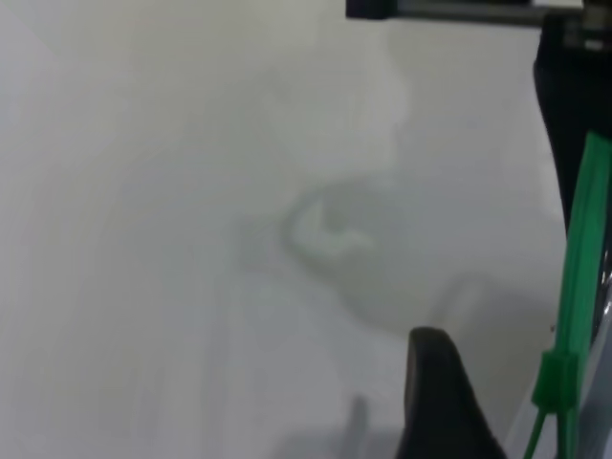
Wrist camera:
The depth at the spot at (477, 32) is 34.0 centimetres.
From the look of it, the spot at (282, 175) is 31.5 centimetres from the camera.
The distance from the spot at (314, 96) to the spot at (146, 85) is 9.9 centimetres.
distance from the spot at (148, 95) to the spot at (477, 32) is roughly 19.3 centimetres
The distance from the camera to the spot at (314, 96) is 33.2 centimetres.
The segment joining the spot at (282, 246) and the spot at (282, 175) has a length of 4.1 centimetres.
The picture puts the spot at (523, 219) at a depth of 29.5 centimetres.
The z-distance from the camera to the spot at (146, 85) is 34.4 centimetres.
